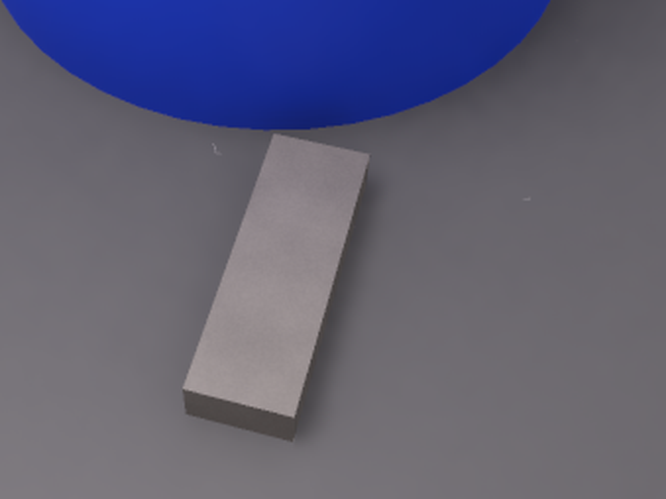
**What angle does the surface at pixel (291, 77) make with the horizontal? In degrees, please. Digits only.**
83

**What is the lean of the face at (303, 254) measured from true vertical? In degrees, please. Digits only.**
90

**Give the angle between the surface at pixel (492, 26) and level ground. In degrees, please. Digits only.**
83

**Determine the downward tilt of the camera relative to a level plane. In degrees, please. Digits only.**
56

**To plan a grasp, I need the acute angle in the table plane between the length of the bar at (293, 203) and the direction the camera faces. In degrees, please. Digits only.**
9

